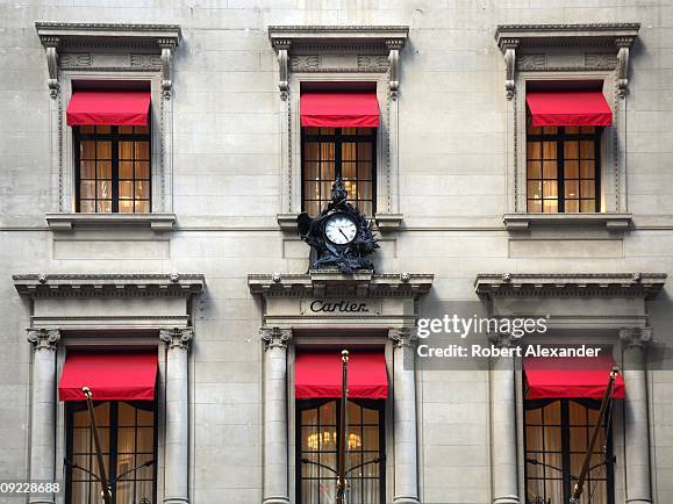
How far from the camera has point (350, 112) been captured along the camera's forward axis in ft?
135

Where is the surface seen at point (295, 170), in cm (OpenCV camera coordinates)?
(-93, -188, 4156)

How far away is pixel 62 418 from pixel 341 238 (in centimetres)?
741

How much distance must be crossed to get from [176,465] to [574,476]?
8910 millimetres

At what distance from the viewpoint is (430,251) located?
1628 inches

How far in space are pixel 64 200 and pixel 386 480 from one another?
9680 mm

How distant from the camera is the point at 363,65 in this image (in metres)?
41.8

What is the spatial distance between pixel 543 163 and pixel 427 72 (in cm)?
343

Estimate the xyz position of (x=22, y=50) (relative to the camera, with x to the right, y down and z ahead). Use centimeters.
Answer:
(-723, -465, 4176)

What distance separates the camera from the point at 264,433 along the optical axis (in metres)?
40.4

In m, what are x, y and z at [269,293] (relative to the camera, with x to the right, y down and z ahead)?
(-1.51, 0.93, 40.63)

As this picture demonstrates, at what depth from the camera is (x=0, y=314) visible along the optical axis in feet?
134

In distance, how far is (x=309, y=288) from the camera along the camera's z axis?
40.6 m

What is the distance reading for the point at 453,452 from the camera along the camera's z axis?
1594 inches

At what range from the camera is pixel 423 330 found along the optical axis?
4100cm

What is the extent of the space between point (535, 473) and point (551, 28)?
10167 millimetres

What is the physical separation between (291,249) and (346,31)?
5.15 metres

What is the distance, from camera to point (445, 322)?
1618 inches
